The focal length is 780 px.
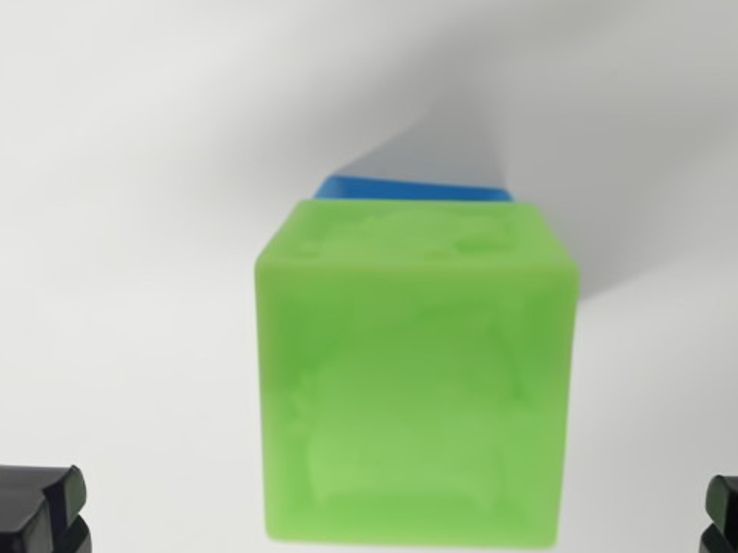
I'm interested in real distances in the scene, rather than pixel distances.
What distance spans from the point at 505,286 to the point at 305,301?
33 mm

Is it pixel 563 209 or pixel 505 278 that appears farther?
pixel 563 209

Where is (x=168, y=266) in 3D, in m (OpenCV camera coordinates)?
(-0.061, -0.003, 0.240)

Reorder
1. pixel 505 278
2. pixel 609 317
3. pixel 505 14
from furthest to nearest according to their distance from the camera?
pixel 609 317 → pixel 505 14 → pixel 505 278

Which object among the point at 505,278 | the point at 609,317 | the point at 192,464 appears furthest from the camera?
the point at 192,464

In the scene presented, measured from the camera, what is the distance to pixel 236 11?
0.216 metres

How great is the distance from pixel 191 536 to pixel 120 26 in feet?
0.539

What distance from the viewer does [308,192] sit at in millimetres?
230

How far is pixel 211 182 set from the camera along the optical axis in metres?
0.231

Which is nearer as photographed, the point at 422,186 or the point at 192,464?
the point at 422,186

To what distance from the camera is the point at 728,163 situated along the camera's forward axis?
220 millimetres

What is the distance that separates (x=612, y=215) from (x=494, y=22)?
0.065m

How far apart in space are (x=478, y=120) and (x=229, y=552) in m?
0.167

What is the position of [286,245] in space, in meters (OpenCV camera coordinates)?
(-0.015, -0.006, 0.139)

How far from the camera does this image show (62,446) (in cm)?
26.0

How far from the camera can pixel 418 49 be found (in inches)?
8.50

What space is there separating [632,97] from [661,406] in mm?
98

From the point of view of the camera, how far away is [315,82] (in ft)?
0.723

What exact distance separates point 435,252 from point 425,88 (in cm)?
9.6

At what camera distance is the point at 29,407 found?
25.7cm

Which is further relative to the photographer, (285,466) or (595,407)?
(595,407)

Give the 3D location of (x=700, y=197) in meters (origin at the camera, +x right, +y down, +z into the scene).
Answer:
(0.097, -0.023, 0.223)

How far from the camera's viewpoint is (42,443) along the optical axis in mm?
260
